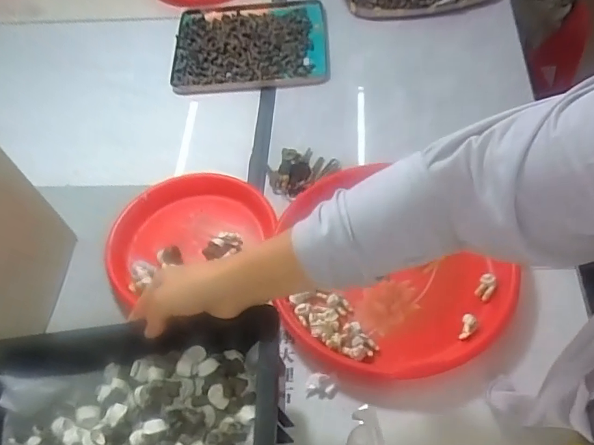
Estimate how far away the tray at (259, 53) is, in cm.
83.8
